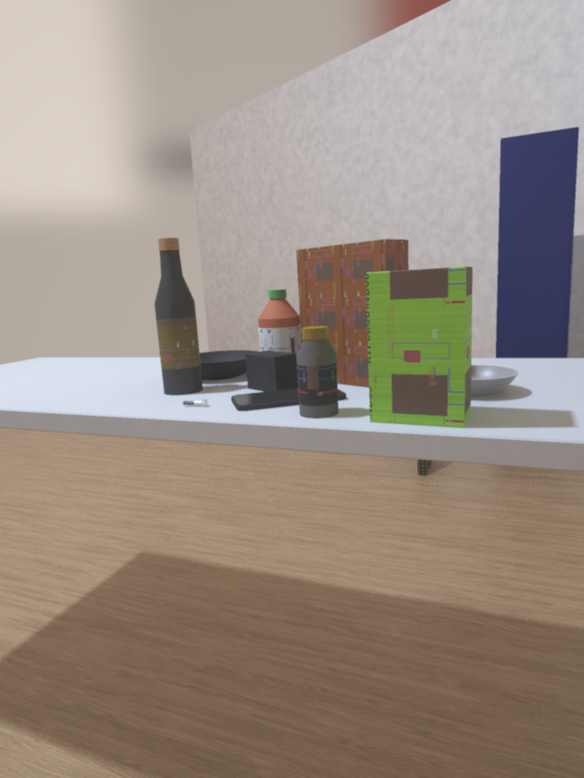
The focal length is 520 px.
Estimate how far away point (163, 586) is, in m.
1.531
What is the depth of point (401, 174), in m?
3.629
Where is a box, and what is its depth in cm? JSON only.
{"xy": [271, 371], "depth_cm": 74.9}
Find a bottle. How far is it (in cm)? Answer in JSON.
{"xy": [176, 325], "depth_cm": 76.0}
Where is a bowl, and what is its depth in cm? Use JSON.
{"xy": [223, 368], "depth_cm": 85.4}
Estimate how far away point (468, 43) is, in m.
3.122
